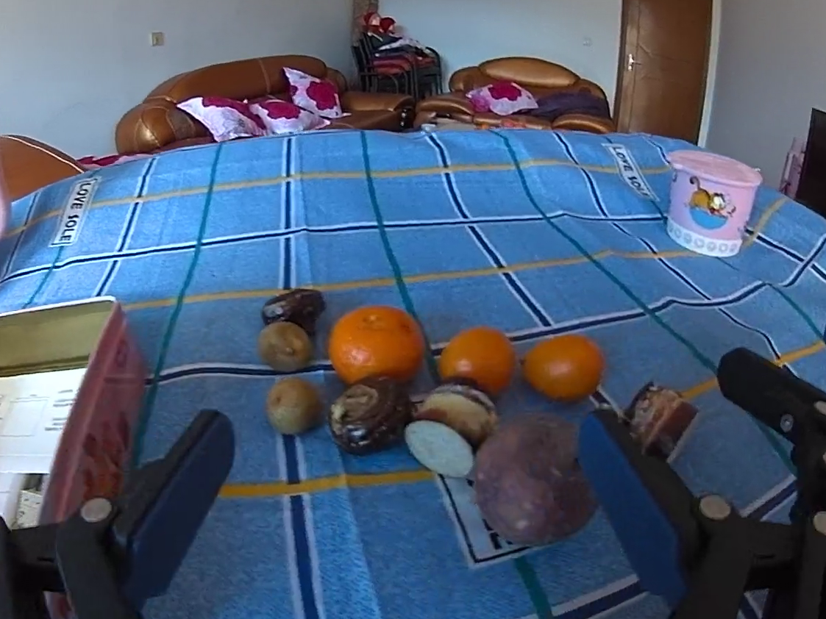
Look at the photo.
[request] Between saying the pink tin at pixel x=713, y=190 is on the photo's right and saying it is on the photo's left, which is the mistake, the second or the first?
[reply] The second
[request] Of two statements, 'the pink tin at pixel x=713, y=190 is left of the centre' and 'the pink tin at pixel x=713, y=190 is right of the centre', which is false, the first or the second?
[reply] The first
